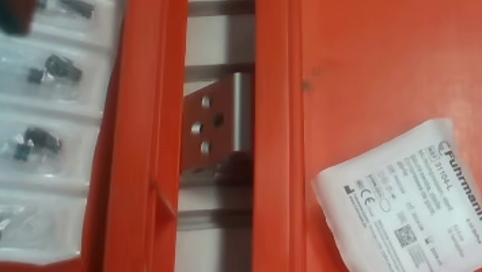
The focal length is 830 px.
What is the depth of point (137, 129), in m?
0.355
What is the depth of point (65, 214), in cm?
40.1
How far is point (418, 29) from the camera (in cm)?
45.8
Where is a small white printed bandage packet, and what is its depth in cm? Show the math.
Pixel: (406, 216)
Endpoints: (340, 250), (475, 187)
Size in the image = sqrt((475 - 340)**2 + (250 - 187)**2) = 149 px
Real size ~ 7.1 cm
Depth = focal length * real size / size in the image = 830 * 7.1 / 149 = 39.6 cm
